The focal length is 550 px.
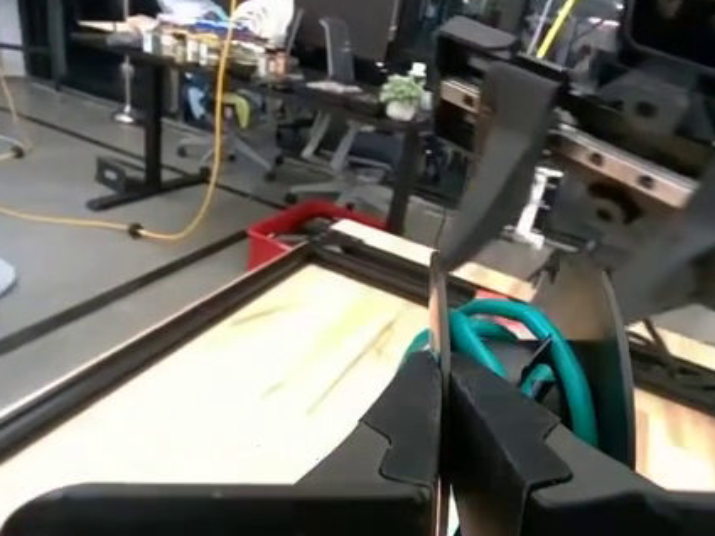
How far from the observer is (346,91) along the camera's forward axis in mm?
2059

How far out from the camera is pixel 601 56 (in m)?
0.202

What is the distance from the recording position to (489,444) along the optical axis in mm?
68

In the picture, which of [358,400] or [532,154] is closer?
[532,154]

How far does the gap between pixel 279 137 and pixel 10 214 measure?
1650 millimetres

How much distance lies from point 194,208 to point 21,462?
8.708 ft

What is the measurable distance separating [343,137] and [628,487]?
9.696 feet

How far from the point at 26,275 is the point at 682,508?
239.4 centimetres

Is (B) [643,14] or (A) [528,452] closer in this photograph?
(A) [528,452]

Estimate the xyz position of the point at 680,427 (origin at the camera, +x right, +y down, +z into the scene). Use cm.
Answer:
(33.4, 16.5, 54.3)

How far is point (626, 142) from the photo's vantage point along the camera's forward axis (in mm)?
200

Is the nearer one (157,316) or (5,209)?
(157,316)

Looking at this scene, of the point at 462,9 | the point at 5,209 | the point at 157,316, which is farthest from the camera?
the point at 462,9

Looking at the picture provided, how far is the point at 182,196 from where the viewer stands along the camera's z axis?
3038 mm

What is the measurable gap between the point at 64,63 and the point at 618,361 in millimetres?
5259

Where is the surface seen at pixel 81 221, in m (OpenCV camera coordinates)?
(-1.261, -0.211, 2.546)

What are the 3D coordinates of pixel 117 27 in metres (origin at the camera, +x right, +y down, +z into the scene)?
(-0.983, -0.984, 2.291)

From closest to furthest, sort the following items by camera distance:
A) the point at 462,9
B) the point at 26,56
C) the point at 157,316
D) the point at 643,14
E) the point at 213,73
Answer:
the point at 643,14 < the point at 157,316 < the point at 213,73 < the point at 462,9 < the point at 26,56

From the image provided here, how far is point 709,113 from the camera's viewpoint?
18.3 centimetres

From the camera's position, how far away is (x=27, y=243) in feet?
7.484

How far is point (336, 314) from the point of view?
62.7 centimetres

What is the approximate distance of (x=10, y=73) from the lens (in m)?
4.416

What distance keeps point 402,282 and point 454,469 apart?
613 mm
